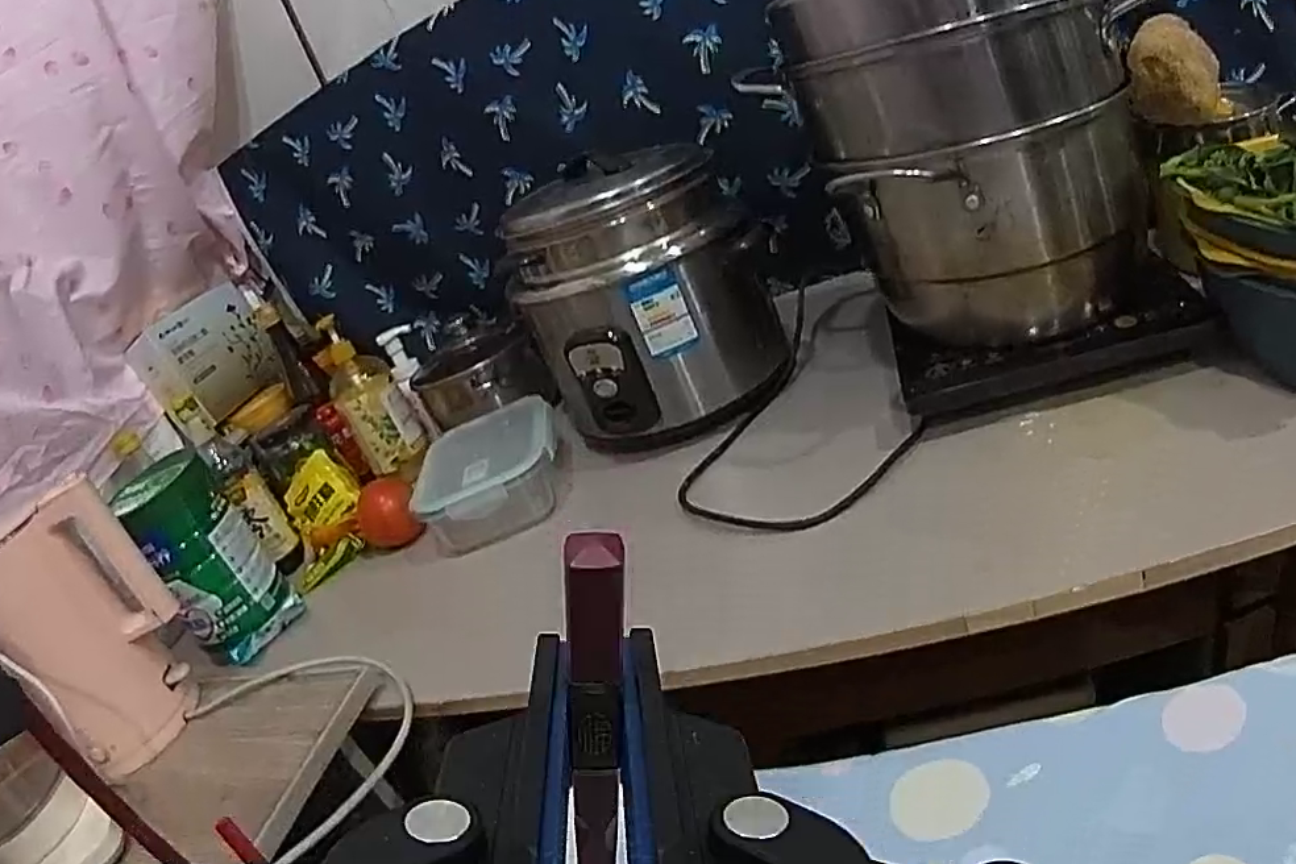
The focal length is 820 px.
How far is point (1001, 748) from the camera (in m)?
0.39
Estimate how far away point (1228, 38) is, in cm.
58.7
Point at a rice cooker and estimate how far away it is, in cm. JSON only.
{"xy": [639, 290], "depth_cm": 72.3}
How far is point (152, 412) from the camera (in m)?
0.98
